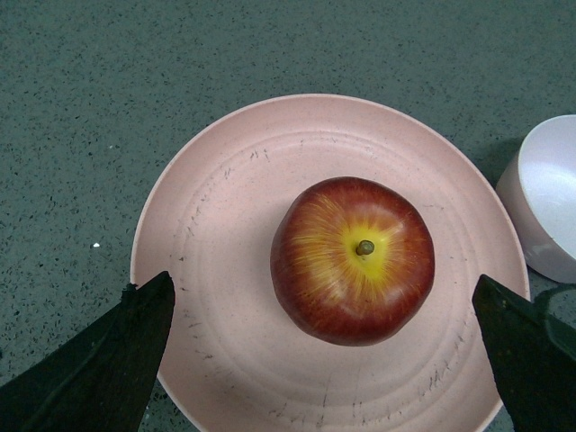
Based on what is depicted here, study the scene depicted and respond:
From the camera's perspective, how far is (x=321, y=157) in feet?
0.816

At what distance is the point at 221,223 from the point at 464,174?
16.1cm

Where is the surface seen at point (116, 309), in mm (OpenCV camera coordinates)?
(-39, 20, 82)

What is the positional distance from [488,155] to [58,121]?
1.049ft

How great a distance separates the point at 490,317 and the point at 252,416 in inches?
5.16

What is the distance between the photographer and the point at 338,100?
0.803 ft

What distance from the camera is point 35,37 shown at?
0.924 ft

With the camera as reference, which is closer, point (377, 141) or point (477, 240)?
point (477, 240)

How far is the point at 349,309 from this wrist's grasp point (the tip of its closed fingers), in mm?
47

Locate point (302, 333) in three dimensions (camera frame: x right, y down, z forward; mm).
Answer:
(9, 63, 202)

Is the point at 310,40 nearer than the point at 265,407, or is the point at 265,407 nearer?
the point at 265,407

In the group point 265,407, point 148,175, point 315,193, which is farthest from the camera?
point 148,175

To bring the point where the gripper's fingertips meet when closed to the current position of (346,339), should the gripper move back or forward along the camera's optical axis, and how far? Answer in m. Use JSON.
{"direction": "forward", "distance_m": 0.051}

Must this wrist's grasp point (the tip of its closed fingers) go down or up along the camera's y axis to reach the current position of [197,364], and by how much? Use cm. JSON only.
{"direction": "down", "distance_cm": 5.5}

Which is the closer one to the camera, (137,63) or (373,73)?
(137,63)

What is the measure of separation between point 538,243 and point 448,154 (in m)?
0.076

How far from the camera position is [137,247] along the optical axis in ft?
0.613

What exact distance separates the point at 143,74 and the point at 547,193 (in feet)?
1.038

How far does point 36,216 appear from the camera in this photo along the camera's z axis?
0.220 m

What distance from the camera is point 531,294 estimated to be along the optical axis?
0.758 ft

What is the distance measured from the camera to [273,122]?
9.51 inches

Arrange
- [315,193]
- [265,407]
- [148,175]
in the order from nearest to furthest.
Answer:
[315,193]
[265,407]
[148,175]

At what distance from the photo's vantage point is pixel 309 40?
1.018 ft

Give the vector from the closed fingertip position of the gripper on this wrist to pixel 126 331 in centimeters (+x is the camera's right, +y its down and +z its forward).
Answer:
(-4.4, 0.5, -2.6)

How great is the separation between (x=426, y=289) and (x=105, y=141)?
22.4 cm

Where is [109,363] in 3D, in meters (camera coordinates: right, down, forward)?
(-0.035, 0.028, 0.070)

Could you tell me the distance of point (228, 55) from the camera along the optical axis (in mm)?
293
